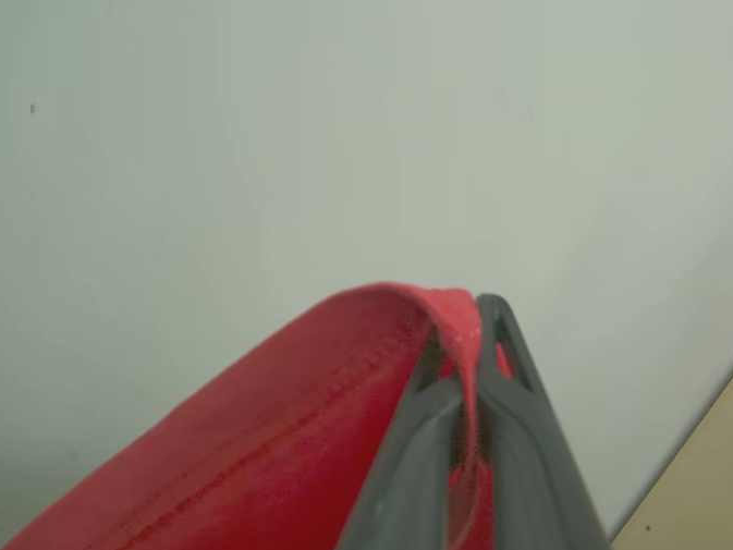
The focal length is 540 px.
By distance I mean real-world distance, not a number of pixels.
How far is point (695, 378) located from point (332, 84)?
755 mm

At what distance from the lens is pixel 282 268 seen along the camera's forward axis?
60.9cm

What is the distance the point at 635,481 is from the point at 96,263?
873 millimetres

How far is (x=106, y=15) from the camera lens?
17.68 inches

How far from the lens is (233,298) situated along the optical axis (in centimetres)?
60.8

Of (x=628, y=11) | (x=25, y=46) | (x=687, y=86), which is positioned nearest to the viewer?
(x=25, y=46)

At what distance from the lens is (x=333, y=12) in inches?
19.55

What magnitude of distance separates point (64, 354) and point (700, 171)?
0.841 meters

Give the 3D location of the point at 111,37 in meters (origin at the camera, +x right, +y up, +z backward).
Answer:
(-0.204, 0.192, -0.458)

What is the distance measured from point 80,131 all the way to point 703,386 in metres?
0.940

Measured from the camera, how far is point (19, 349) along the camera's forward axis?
0.560 meters

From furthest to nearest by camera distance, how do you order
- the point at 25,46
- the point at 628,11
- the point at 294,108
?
the point at 628,11, the point at 294,108, the point at 25,46

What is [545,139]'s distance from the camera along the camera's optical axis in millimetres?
639

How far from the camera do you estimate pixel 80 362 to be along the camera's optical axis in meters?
0.586

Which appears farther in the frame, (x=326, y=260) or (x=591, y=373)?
(x=591, y=373)

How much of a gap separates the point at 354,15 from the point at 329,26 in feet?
0.086

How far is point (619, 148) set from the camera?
2.247ft

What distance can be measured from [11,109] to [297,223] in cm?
25.5

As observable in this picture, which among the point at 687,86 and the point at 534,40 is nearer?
the point at 534,40

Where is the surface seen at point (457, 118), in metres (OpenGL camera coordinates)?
(0.102, 0.178, -0.589)

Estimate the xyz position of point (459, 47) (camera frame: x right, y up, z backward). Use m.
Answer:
(0.097, 0.242, -0.548)

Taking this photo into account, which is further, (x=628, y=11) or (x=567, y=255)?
(x=567, y=255)

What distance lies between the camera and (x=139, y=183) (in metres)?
0.521
